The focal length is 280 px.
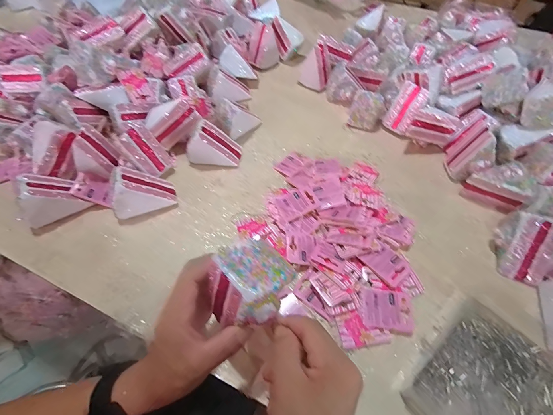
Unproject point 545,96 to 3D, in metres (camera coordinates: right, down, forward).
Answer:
(0.440, -0.181, 0.460)

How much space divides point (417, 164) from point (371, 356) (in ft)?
1.160

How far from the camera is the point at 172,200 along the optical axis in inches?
17.57

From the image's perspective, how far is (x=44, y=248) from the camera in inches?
15.97

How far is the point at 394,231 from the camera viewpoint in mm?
420

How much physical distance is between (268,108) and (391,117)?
25.6cm

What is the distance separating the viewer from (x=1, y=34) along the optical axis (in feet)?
2.017

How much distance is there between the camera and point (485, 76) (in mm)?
548

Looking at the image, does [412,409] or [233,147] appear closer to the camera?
[412,409]

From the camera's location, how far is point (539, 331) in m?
0.356

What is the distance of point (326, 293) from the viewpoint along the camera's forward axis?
0.358 m

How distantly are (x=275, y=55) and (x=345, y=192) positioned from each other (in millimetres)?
433

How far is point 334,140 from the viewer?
569mm

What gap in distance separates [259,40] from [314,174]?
16.27 inches

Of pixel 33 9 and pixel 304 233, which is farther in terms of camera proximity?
pixel 33 9

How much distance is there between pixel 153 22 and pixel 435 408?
2.632ft

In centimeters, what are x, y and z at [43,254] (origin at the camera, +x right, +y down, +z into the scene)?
(-32.8, 6.6, 39.7)

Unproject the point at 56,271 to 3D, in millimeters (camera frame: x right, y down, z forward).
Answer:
(-300, 87, 383)

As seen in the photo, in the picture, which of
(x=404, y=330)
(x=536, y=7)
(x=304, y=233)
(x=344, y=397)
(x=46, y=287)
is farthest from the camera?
(x=536, y=7)

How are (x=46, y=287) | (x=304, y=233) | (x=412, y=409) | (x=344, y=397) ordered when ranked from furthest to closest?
(x=46, y=287) > (x=304, y=233) > (x=412, y=409) > (x=344, y=397)

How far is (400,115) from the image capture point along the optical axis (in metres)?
0.546

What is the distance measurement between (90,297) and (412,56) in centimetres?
79.7
